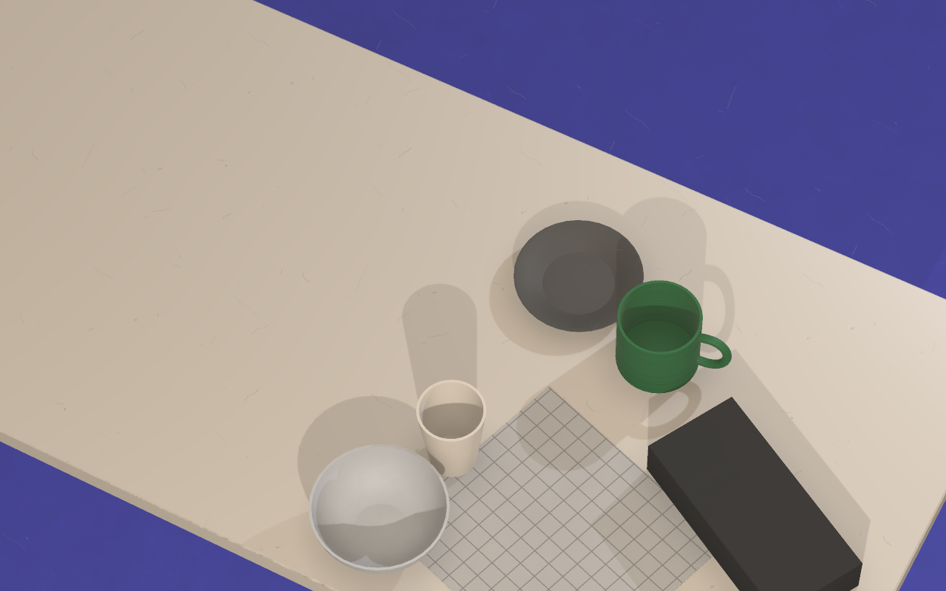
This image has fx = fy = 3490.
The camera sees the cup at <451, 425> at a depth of 3.74 metres.
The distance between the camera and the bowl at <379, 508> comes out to 3.71 metres.
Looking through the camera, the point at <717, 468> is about 3.68 metres away.
